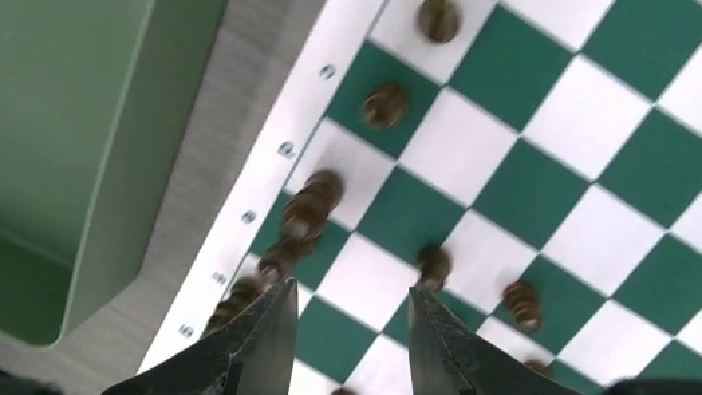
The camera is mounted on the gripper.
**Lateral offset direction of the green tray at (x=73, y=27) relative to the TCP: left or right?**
left

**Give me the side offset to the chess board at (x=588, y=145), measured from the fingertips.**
right by 9.5 cm

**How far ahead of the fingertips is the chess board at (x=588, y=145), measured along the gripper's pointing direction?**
approx. 8.3 cm

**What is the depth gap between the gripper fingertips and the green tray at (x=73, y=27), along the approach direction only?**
approx. 12.9 cm

